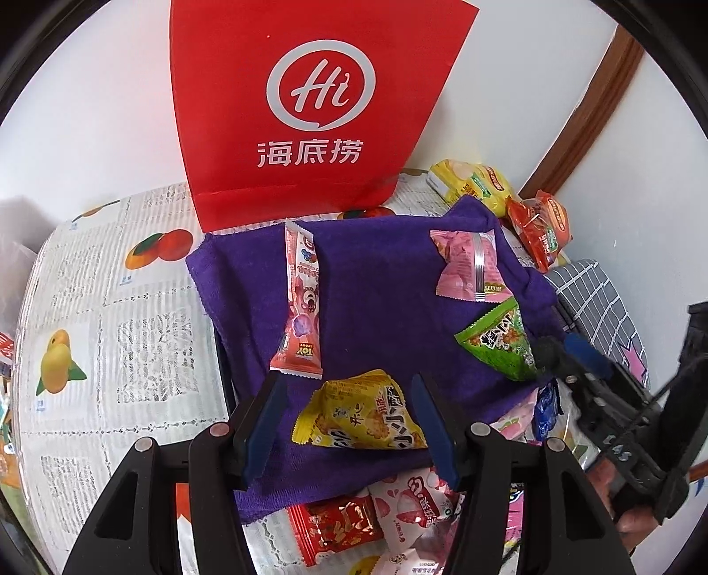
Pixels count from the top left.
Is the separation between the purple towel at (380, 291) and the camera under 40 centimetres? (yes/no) Yes
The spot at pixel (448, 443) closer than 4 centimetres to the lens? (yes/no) No
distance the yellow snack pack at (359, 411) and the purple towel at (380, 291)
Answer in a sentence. From the yellow snack pack at (359, 411) to the purple towel at (380, 291) it is 12.9 centimetres.
